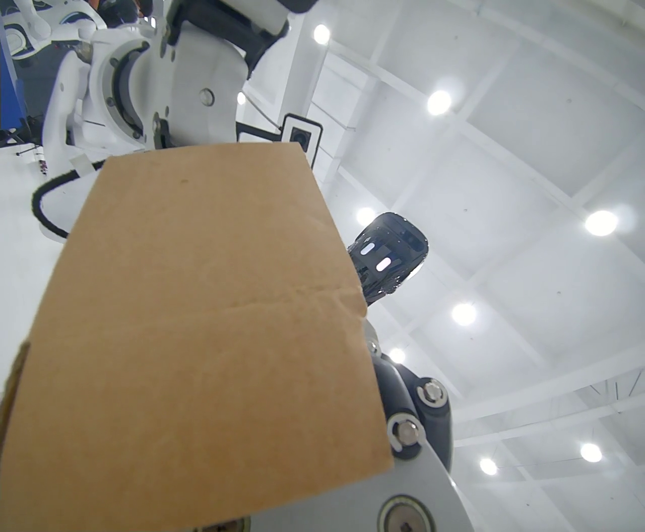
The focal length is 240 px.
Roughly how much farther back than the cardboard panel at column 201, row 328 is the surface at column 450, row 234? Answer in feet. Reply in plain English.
The difference in camera distance, the surface at column 450, row 234 minus the cardboard panel at column 201, row 328, is 17.0 feet.
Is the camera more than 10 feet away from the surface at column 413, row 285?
yes
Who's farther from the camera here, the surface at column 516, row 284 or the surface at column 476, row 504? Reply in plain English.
Of the surface at column 516, row 284 and the surface at column 476, row 504, the more remote from the camera is the surface at column 476, row 504.
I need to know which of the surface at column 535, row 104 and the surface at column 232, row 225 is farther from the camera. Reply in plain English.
Of the surface at column 535, row 104 and the surface at column 232, row 225, the more remote from the camera is the surface at column 535, row 104.
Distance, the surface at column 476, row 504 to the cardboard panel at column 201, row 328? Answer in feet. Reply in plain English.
Taking depth into account, the surface at column 476, row 504 and the cardboard panel at column 201, row 328 are 30.4 feet apart.
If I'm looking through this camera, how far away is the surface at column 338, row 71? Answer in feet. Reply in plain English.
As far as I can tell, the surface at column 338, row 71 is 18.1 feet from the camera.
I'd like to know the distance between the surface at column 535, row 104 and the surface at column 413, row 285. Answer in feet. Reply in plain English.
The real-world distance between the surface at column 535, row 104 and the surface at column 413, row 285 is approximately 13.6 feet.
